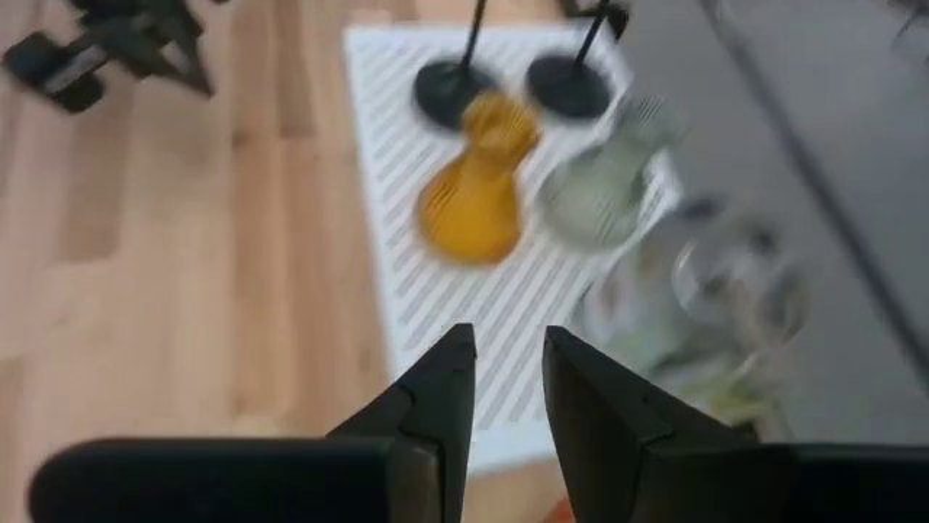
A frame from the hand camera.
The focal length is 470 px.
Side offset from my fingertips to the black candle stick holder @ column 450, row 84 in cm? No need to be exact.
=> Left 2 cm.
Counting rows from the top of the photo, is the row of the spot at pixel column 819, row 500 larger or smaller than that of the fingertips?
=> Larger.
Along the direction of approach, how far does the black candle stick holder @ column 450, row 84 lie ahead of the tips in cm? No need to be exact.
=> 26 cm.
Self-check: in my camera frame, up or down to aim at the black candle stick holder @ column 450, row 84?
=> Up.
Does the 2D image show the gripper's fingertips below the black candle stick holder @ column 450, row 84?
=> Yes.
